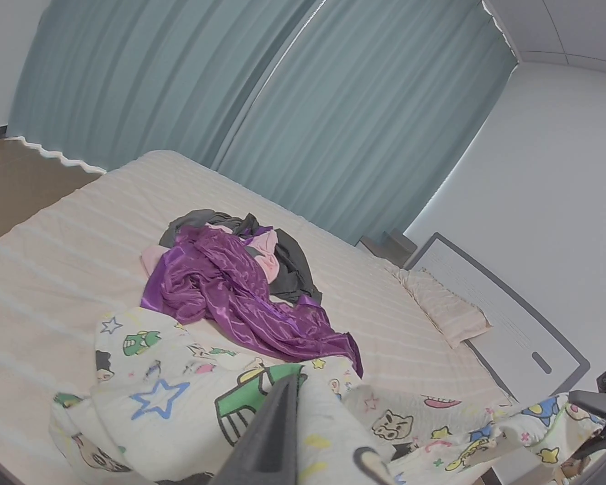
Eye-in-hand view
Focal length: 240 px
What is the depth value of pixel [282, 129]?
around 57.4 inches
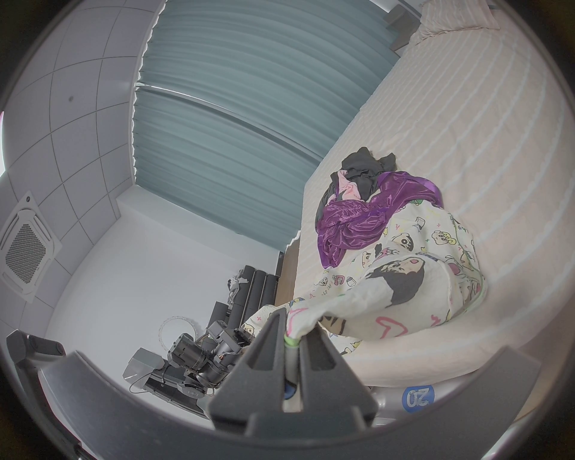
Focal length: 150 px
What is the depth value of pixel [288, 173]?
around 67.0 inches
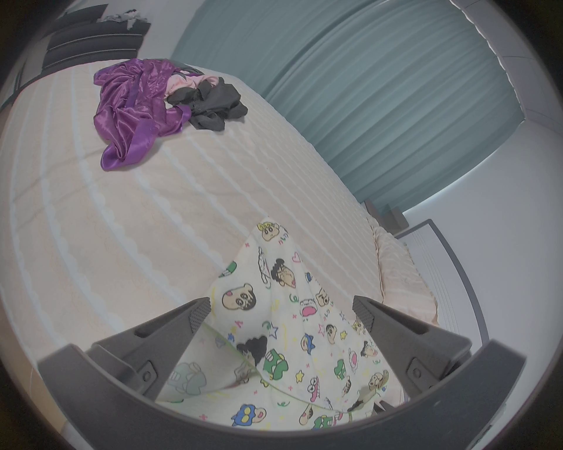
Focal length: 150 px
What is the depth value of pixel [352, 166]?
around 50.4 inches
